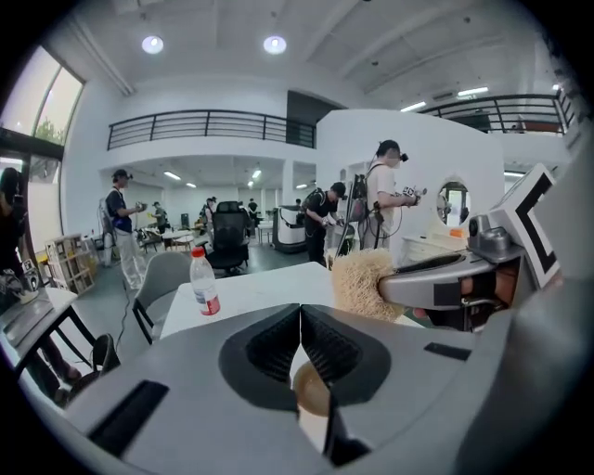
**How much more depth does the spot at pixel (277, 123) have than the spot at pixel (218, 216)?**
1.50 m behind.

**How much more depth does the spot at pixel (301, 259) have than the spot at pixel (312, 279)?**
2.12 m behind.

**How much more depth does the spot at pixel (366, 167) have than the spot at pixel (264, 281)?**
1.62 m behind.

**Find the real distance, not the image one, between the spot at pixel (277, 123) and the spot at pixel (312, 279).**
Approximately 4.32 m.

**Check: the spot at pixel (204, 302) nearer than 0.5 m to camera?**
yes

